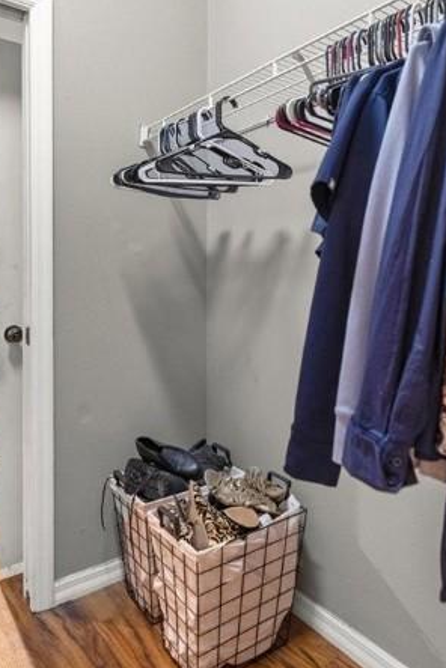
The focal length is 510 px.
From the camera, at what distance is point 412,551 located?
4.62 ft

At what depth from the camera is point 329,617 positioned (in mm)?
1685

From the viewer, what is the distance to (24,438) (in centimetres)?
186

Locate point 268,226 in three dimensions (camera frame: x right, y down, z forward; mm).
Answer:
(162, -382, 1761)

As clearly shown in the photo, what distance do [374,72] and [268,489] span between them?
1.27 meters

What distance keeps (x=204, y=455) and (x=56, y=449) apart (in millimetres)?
517

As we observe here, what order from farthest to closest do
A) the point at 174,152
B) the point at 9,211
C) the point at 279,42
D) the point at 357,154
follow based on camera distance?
the point at 9,211 → the point at 279,42 → the point at 174,152 → the point at 357,154

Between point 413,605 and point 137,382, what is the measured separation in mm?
1148

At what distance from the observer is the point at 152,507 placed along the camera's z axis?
66.7 inches

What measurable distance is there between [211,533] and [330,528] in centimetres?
39

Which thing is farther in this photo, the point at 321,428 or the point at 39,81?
the point at 39,81

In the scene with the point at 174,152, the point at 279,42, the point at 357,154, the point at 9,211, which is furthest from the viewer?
the point at 9,211

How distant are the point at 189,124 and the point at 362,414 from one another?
961mm

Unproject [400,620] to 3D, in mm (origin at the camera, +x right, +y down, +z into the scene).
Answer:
(485, 775, 1464)

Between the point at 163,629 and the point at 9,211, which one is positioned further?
the point at 9,211

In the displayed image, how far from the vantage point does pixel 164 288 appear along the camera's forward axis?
79.8 inches

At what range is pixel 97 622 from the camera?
5.88 feet

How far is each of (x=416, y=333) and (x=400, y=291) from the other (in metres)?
0.06

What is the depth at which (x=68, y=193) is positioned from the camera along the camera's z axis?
1776mm

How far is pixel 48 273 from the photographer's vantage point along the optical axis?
175cm

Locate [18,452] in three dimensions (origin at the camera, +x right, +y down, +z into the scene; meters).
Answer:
(-0.79, 0.45, 2.08)

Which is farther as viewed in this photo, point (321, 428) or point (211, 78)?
point (211, 78)

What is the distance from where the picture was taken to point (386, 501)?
1.47 meters
